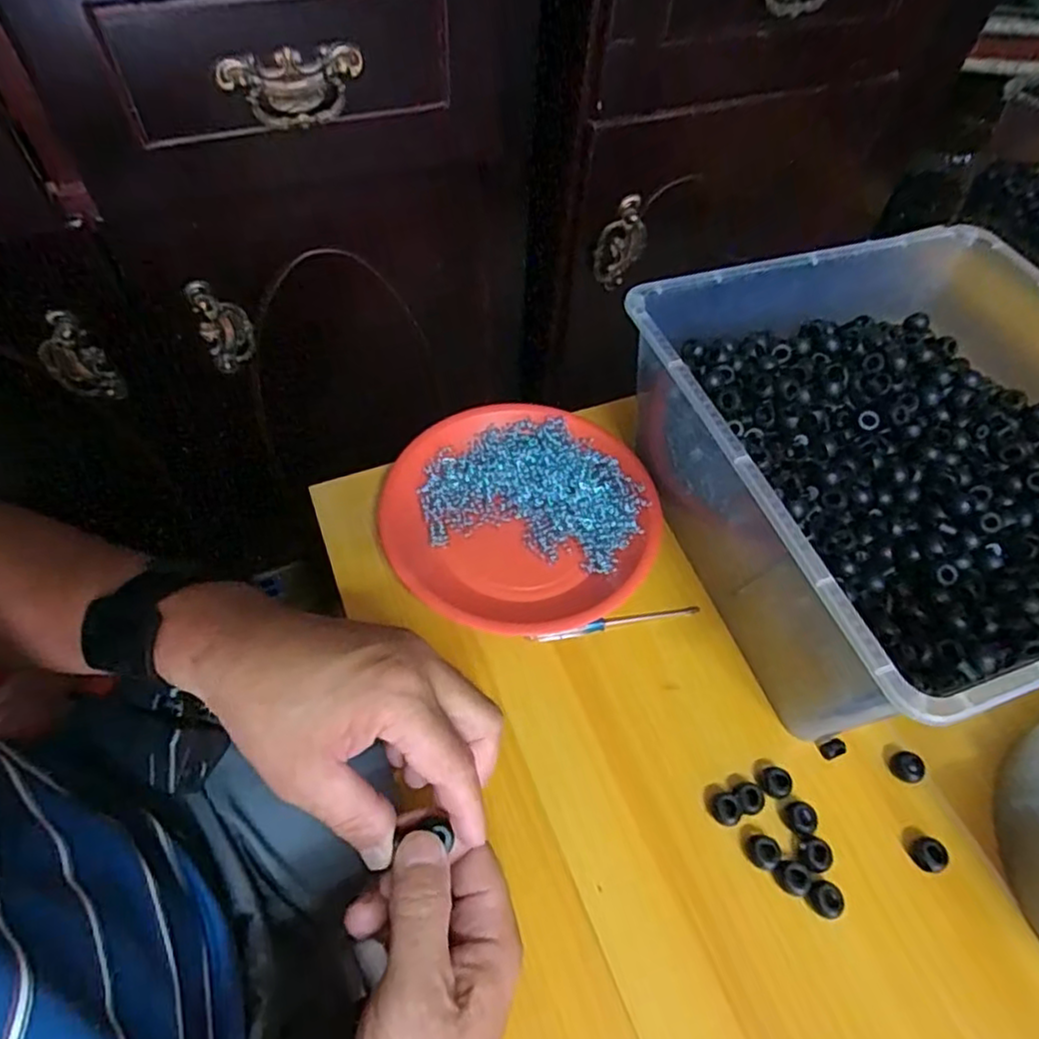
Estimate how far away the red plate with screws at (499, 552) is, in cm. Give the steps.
Edge pixels: (375, 520), (664, 520)
True size ≈ 21.4 cm
Apparent size = 664 - 375 = 289 px
Focal length ≈ 640 px
Distance = focal length × true size / apparent size = 640 × 21.4 / 289 = 47.4 cm
